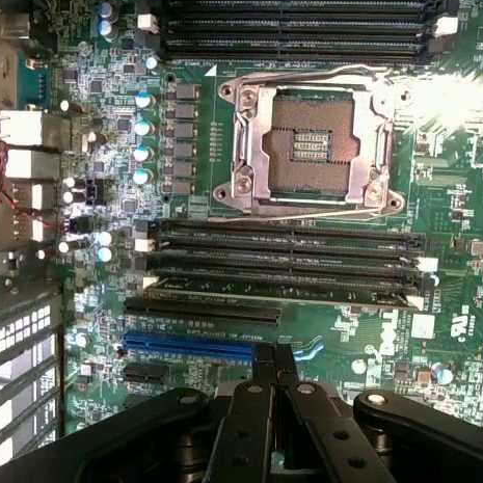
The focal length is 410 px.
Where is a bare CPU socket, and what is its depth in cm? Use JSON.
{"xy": [310, 141], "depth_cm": 21.7}
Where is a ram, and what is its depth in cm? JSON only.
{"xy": [284, 287], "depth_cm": 22.7}
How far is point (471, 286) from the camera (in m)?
0.217
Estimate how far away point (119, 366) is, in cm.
24.7
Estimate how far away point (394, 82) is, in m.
0.209
